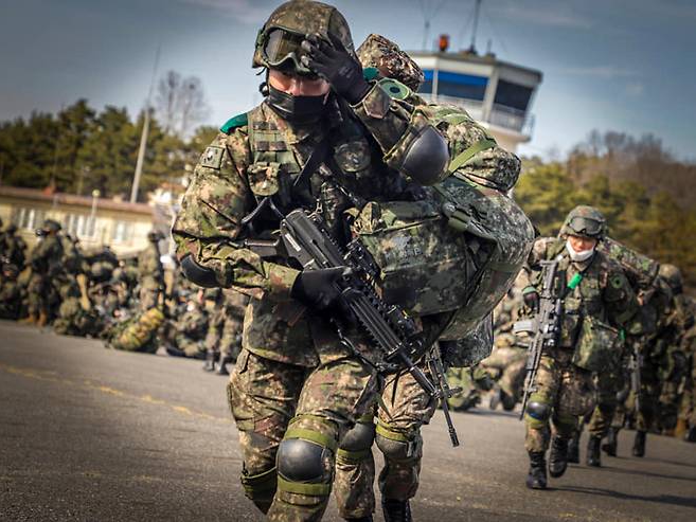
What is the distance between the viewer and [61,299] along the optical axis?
77.0 ft

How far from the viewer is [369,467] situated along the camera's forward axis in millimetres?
5645

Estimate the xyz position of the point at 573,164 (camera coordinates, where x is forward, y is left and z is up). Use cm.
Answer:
(7644, -1495, 639)

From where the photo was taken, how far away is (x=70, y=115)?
2987 inches

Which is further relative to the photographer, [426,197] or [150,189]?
[150,189]

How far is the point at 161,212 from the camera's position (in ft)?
206

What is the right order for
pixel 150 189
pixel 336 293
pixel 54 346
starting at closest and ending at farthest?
1. pixel 336 293
2. pixel 54 346
3. pixel 150 189

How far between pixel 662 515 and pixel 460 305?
14.7 feet

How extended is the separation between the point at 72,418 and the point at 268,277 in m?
5.20

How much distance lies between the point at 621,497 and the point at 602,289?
5.80 feet

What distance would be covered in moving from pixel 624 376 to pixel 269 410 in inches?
385

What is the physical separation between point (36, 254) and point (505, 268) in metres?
19.3

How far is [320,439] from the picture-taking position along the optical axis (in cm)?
427

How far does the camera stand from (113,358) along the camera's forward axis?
1680 cm

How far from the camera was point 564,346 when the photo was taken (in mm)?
9587

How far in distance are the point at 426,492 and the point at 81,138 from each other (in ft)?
233

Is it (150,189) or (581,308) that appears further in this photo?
(150,189)

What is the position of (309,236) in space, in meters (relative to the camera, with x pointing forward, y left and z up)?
(4.52, 0.15, 0.10)

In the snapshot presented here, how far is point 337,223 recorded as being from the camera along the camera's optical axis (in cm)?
469

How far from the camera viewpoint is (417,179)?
14.7 ft

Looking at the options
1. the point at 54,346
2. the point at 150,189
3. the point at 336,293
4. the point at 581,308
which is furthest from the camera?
the point at 150,189

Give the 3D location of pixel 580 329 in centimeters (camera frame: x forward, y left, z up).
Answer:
(965, -194, -58)

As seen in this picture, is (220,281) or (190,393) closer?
(220,281)
